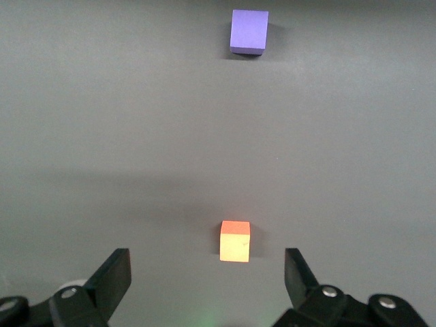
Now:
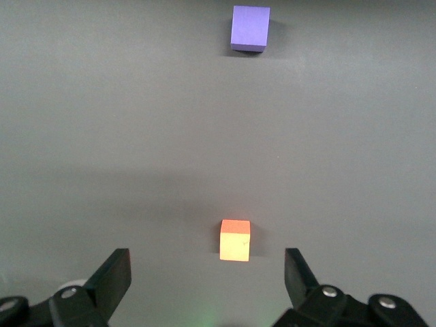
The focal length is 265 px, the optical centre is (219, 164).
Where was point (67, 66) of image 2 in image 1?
[69, 69]
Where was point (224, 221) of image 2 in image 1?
[224, 222]
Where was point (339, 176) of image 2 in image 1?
[338, 177]
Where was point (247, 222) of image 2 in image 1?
[247, 223]
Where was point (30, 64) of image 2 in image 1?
[33, 67]
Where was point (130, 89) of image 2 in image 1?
[131, 92]
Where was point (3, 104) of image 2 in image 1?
[5, 107]
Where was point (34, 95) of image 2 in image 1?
[36, 98]
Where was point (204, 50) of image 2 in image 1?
[204, 53]
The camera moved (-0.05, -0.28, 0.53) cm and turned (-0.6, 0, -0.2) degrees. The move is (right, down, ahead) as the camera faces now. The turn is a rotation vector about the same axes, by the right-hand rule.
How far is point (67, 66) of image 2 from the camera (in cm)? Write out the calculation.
Match in image 1: (69, 69)
Lens distortion: small
Without the rotation = (69, 69) rotated by (0.6, 0, 0.2) degrees = (69, 65)
Parallax in x = 69 - 67 = 2 px, too small to triangulate
Estimated depth ~ 53.9 cm
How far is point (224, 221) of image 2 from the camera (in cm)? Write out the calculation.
Match in image 1: (224, 222)
Lens distortion: small
Without the rotation = (224, 222) rotated by (0.6, 0, 0.2) degrees = (224, 219)
Parallax in y = 219 - 221 = -2 px, too small to triangulate
Estimated depth ~ 58.6 cm
